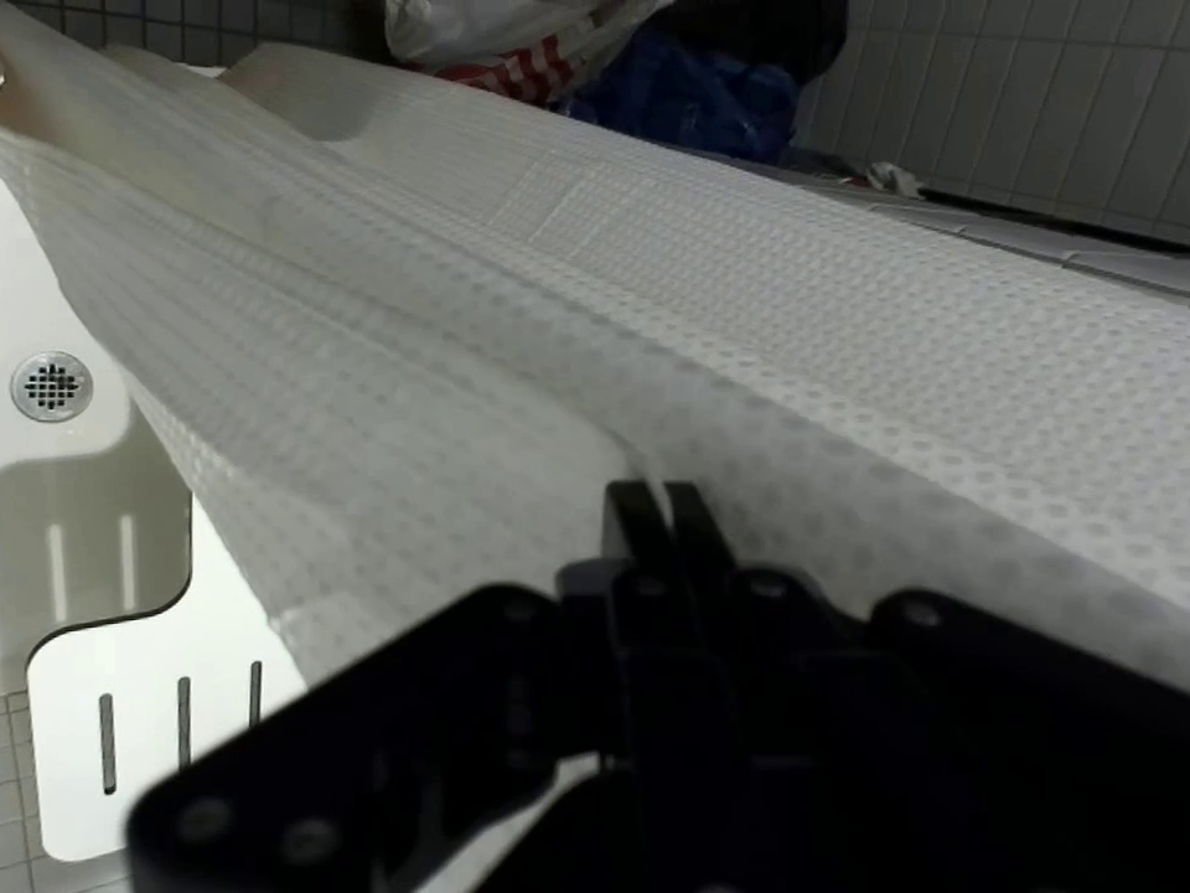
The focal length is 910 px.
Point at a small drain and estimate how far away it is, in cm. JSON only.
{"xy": [53, 388], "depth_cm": 140.0}
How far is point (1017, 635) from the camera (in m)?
0.115
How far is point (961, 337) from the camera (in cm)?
40.4
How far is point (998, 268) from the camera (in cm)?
43.4
